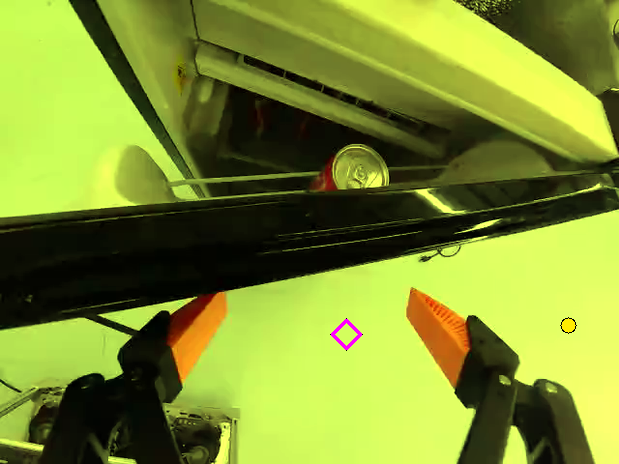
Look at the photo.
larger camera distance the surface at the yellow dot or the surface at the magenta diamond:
surface at the yellow dot
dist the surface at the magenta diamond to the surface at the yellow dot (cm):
145.9
